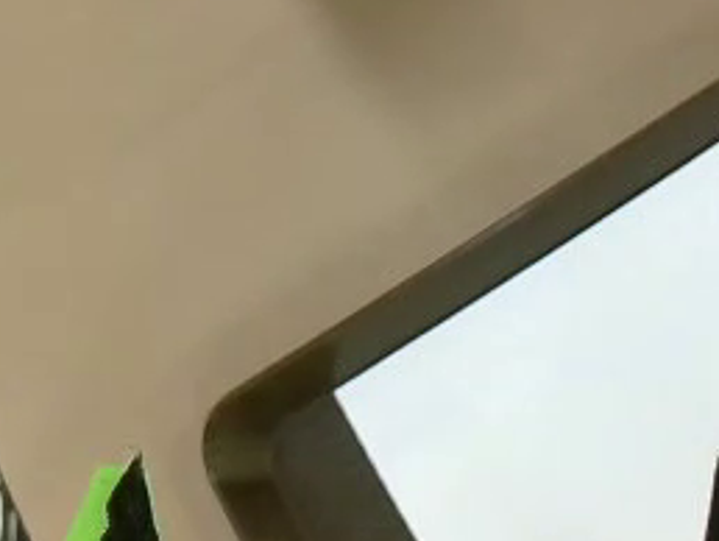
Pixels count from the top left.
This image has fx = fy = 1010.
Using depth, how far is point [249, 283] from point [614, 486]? 20.0 cm.
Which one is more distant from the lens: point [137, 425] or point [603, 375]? Point [137, 425].
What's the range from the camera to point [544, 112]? 46.1 cm.
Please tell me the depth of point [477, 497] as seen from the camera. 44.0 cm.
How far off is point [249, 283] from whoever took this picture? 49.5 cm.
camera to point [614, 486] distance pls 42.3 cm.
